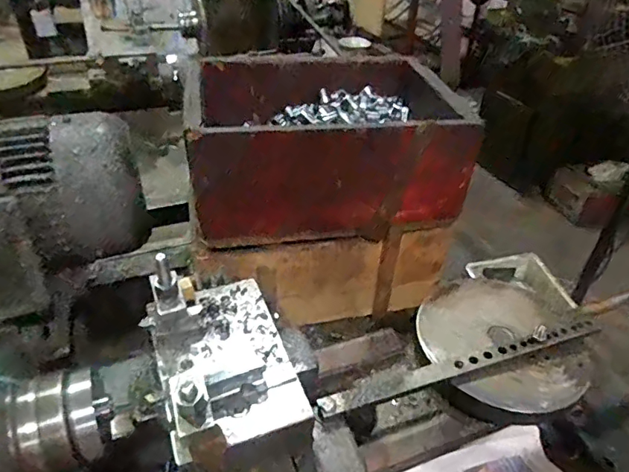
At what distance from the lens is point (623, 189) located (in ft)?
7.42

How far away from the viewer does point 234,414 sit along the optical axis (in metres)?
0.41

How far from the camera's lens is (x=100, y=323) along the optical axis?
1.32m

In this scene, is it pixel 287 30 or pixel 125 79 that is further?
pixel 287 30

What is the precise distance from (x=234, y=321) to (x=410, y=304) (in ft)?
1.12

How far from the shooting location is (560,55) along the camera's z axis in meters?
2.16

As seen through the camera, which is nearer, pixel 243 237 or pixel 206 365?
pixel 206 365

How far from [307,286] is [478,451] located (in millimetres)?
293

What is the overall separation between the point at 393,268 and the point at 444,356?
198 mm

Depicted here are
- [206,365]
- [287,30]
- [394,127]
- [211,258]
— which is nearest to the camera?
[206,365]

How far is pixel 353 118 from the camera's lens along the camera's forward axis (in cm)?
69.8

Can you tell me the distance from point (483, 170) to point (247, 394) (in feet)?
7.63

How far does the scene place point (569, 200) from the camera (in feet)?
7.60

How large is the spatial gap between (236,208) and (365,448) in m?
0.29

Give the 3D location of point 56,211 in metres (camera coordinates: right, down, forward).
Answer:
(-0.301, -0.028, 0.590)

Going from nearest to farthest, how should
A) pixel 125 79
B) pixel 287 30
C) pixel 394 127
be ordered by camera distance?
pixel 394 127 < pixel 125 79 < pixel 287 30

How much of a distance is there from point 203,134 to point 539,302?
450 millimetres

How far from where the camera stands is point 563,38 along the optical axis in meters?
2.08

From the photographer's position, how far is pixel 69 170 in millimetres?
593

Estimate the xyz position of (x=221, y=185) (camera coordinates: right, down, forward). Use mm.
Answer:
(-104, -56, 559)

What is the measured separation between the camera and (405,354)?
57.2 centimetres

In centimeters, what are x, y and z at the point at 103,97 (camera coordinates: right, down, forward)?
(-48.0, -31.7, 115.1)

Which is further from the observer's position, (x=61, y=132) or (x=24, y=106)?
(x=24, y=106)
